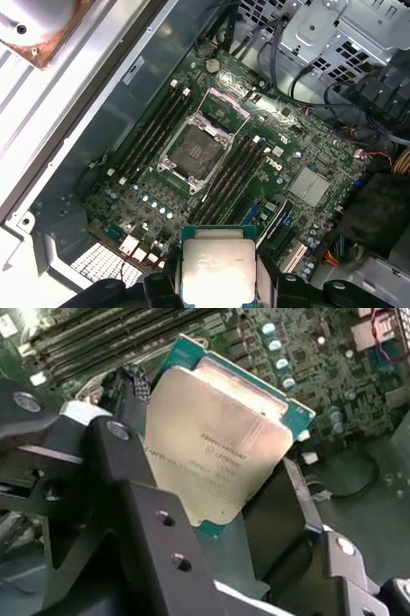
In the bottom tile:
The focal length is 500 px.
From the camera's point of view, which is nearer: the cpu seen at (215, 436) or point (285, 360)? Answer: The cpu seen at (215, 436).
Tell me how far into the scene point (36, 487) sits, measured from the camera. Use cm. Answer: 10.4 centimetres.
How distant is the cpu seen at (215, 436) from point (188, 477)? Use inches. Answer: 0.6 inches.
